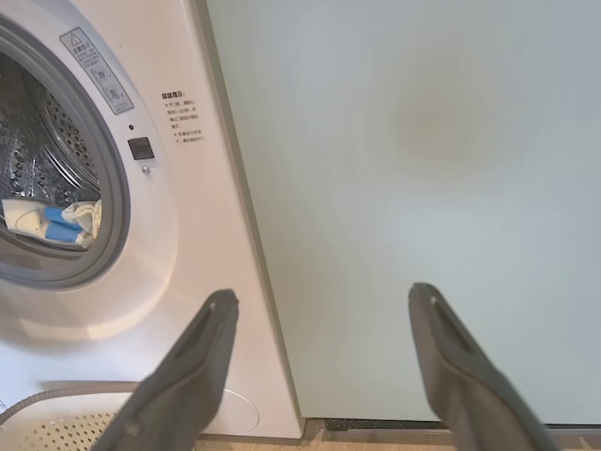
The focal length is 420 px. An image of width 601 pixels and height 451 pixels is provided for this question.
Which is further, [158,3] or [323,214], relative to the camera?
[323,214]

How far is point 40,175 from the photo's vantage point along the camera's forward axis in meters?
0.602

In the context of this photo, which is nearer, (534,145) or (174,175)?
(534,145)

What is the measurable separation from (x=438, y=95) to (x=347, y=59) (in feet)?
0.265

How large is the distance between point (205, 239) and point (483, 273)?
0.958 ft

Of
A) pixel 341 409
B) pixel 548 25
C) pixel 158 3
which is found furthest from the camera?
pixel 341 409

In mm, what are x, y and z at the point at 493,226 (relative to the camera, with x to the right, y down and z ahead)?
(184, 1, 390)

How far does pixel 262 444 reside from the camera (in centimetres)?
63.7

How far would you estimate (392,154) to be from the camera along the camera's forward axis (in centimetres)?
37.4

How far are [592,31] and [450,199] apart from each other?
16.8 centimetres

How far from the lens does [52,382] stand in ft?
2.114

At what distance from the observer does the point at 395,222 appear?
0.405m

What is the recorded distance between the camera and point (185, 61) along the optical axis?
1.189 ft

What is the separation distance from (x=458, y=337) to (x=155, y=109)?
367 millimetres

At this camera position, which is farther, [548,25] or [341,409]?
[341,409]

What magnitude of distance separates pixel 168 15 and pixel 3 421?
59.0 centimetres

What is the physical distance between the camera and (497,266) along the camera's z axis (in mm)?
410

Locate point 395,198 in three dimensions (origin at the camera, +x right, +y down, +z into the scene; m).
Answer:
(0.089, -0.025, 0.392)

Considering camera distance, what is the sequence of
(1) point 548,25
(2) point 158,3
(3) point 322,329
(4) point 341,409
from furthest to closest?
(4) point 341,409 > (3) point 322,329 > (2) point 158,3 > (1) point 548,25

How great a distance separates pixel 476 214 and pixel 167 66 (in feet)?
1.004

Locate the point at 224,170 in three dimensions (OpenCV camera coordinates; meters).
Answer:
(-0.073, -0.051, 0.406)

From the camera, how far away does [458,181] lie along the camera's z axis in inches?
14.78

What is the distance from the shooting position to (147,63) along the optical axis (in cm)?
36.9
